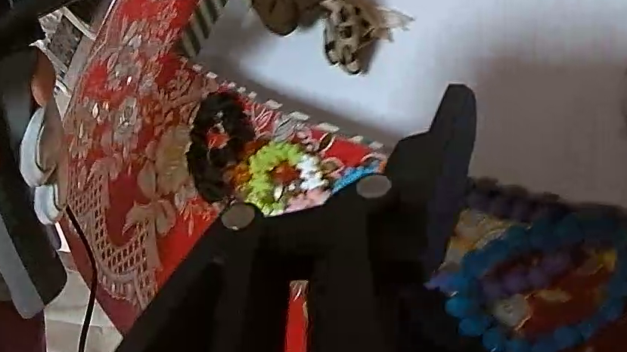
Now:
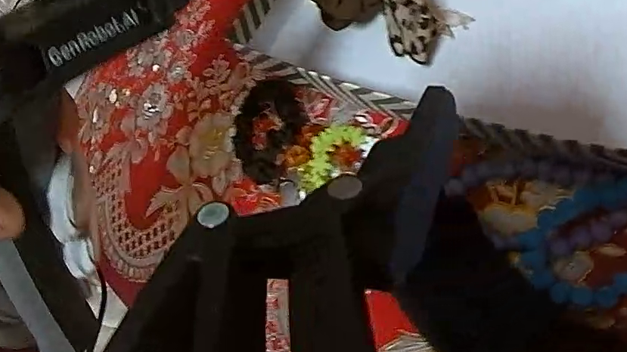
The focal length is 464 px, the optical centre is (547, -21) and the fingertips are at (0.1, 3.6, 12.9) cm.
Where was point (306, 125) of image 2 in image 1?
[250, 140]
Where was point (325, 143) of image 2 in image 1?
[262, 163]
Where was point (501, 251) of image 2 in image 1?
[433, 290]
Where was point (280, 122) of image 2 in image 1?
[227, 138]
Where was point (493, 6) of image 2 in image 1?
out of view
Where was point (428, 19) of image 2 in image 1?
[353, 25]
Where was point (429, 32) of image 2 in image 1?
[358, 39]
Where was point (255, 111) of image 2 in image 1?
[209, 124]
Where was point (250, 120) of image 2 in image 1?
[204, 134]
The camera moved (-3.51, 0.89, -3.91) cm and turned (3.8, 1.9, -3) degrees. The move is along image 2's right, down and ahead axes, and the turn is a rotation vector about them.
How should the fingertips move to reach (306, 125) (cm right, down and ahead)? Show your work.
Same point in image 1: (250, 140)
Lens distortion: too large to triangulate
Estimated depth ≈ 23.7 cm
Right of the camera ≈ -14.2 cm
Down from the camera ≈ 8.6 cm
Offset = (right, down, depth) − fingertips = (-14.2, 8.6, 23.7) − (0.1, 3.6, 12.9) = (-14.3, 5.0, 10.8) cm
Would the fingertips close on that exact spot? no
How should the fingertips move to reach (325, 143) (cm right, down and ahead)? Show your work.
Same point in image 1: (262, 163)
Lens distortion: too large to triangulate
Estimated depth ≈ 21.4 cm
Right of the camera ≈ -11.7 cm
Down from the camera ≈ 8.7 cm
Offset = (right, down, depth) − fingertips = (-11.7, 8.7, 21.4) − (0.1, 3.6, 12.9) = (-11.8, 5.1, 8.5) cm
Would the fingertips close on that exact spot? no
